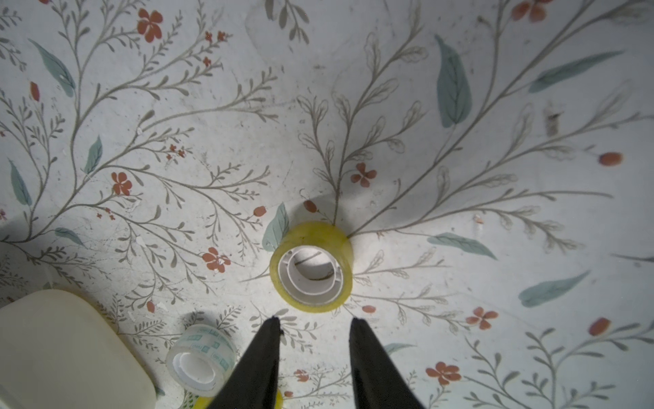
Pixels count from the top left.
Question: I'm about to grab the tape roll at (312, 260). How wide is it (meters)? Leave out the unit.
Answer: 0.043

